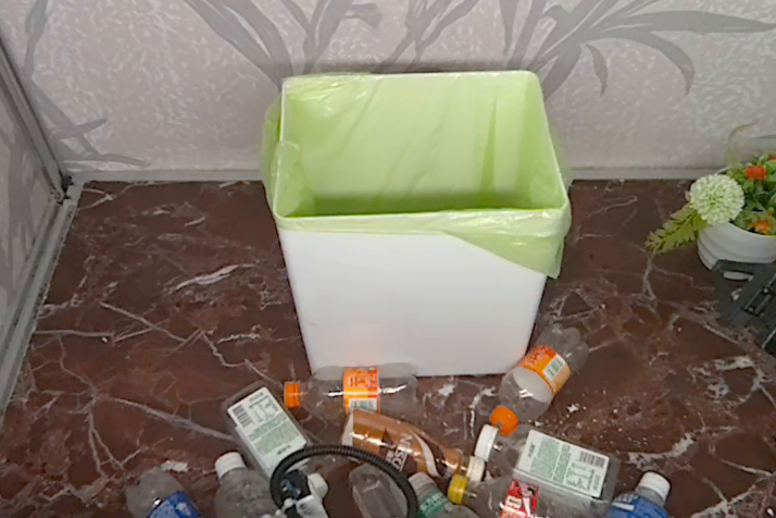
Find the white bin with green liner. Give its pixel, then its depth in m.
(423, 218), 0.766 m
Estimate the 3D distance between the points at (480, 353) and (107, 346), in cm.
49.0
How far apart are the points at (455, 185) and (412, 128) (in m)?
0.12
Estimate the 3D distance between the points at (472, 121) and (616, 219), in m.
0.35
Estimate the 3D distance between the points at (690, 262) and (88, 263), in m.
0.86
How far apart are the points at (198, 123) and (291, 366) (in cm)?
41.8
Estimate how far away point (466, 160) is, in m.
1.00
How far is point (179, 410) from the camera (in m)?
0.99
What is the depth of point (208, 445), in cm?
95.6
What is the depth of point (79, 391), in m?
1.00
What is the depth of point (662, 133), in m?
1.25
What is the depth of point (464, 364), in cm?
99.0
